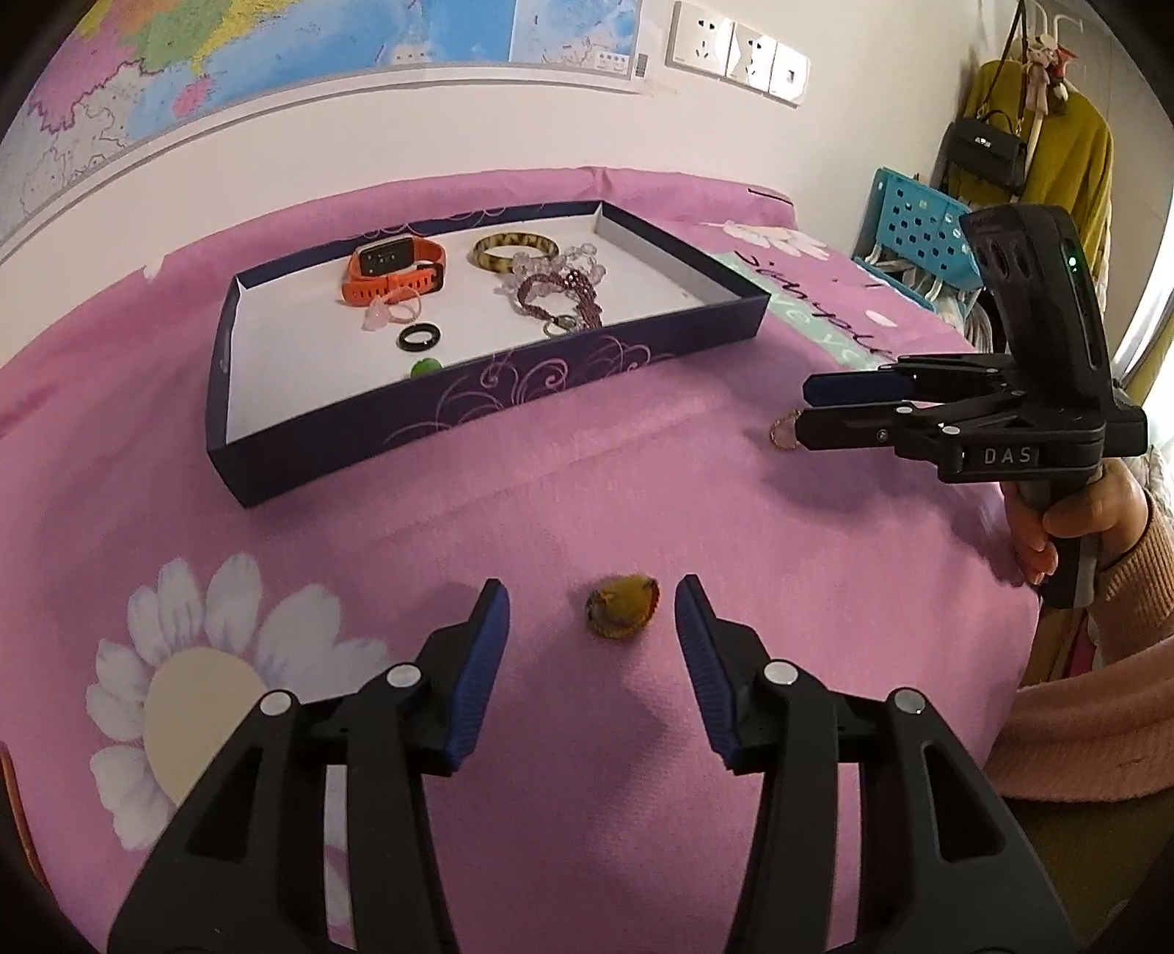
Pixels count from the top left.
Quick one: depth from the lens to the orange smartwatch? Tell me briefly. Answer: That's 27 centimetres.
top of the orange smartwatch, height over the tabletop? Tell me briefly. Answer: It reaches 2 centimetres.
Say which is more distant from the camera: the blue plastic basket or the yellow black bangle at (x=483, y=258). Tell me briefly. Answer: The blue plastic basket is farther.
